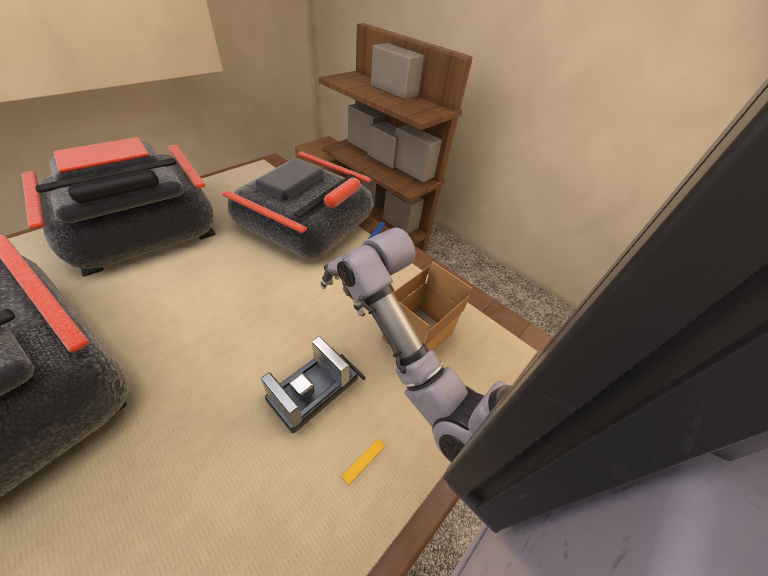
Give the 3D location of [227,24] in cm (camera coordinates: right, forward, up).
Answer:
(-105.4, 219.6, 177.4)

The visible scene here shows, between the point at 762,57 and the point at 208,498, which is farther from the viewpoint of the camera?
the point at 762,57

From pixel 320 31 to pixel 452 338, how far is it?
275.1 cm

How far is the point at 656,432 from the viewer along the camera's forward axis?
75 mm

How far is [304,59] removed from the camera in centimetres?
270.1

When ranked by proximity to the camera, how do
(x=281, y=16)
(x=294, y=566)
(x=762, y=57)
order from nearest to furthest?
(x=294, y=566) → (x=762, y=57) → (x=281, y=16)

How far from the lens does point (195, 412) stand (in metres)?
0.807

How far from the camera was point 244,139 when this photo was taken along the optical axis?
271.6cm

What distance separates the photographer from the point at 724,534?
68mm

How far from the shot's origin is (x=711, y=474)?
0.076 meters

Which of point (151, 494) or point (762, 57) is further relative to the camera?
point (762, 57)

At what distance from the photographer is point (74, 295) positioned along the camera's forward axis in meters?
1.011

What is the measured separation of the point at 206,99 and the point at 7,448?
8.166ft

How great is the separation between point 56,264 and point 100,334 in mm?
389

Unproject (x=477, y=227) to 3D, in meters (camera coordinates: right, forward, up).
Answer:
(0.694, 2.421, 0.449)

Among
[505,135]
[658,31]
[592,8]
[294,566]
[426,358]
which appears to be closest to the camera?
[426,358]

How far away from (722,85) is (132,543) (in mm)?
2313

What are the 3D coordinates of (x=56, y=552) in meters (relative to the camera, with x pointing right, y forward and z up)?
(-0.617, 0.615, -0.498)

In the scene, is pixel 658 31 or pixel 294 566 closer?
pixel 294 566

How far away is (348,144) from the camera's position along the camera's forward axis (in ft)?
6.887

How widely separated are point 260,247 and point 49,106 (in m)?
1.752

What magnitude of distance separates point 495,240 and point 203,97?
7.660 feet

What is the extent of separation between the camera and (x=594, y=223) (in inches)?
72.58
